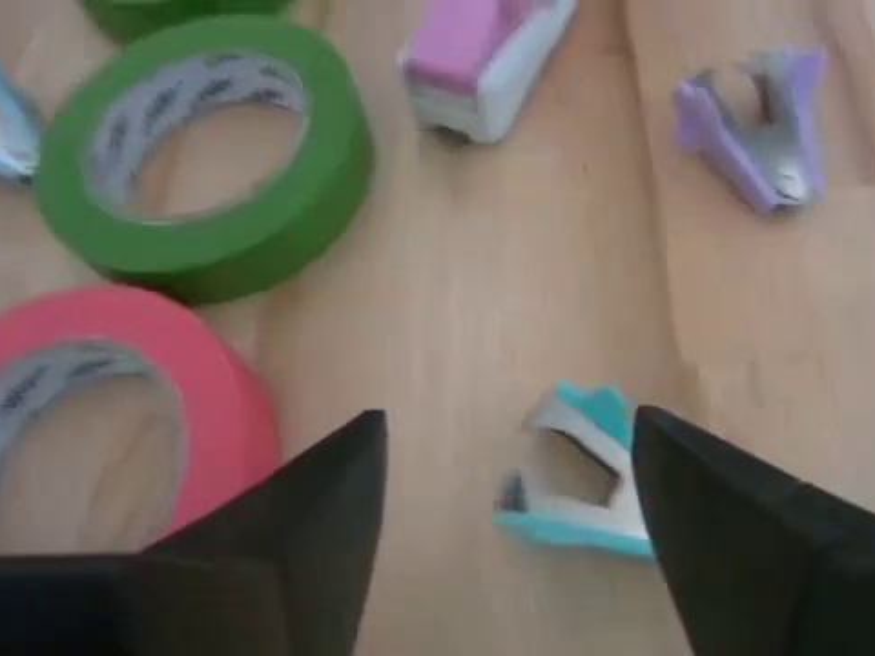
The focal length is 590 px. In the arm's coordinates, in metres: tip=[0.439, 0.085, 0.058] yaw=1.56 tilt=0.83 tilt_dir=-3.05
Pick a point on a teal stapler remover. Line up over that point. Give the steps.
Teal stapler remover: at (597, 523)
Spot straight below the gripper: (520, 491)
Gap right in the image: about 0.020 m
Gap up in the image: about -0.009 m
Image right, in the arm's axes = (cos(yaw), sin(yaw)) = (cos(1.56), sin(1.56)) = (0.011, 1.000)
Image up, in the arm's axes = (-sin(yaw), cos(yaw)) = (-1.000, 0.011)
Move = gap right * image right + gap up * image up = 0.020 * (0.011, 1.000) + (-0.009) * (-1.000, 0.011) = (0.009, 0.020) m
Target = tip + move = (0.439, 0.085) + (0.009, 0.020) = (0.448, 0.105) m
Length of the move = sqrt(0.009^2 + 0.020^2) = 0.022 m
Lined up already (within 0.02 m)? 0.022 >= 0.02, so no
